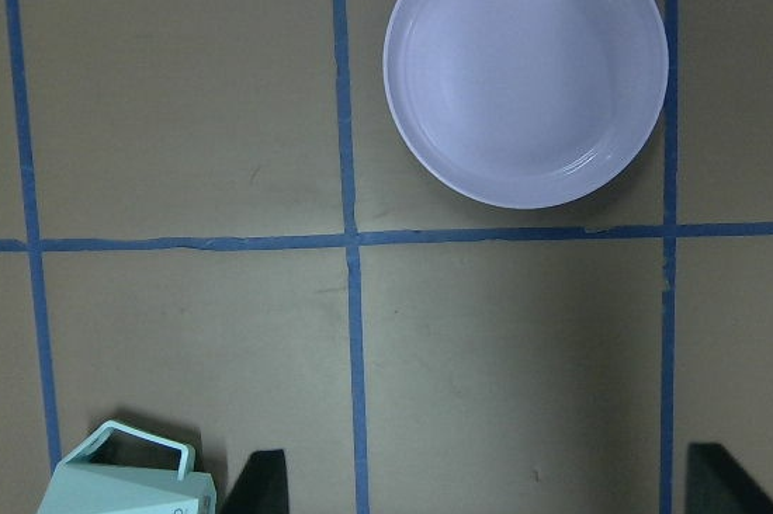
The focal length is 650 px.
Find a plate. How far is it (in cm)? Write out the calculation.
Location: (527, 56)
Opposite edges: (398, 0), (653, 127)
Size in the image = √((653 - 398)² + (127 - 0)²) = 285 px
Actual size ≈ 20.3 cm
Depth = focal length × actual size / size in the image = 650 × 20.3 / 285 = 46.3 cm
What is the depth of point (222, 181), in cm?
49.3
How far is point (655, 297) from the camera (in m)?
0.506
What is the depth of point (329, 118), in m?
0.488
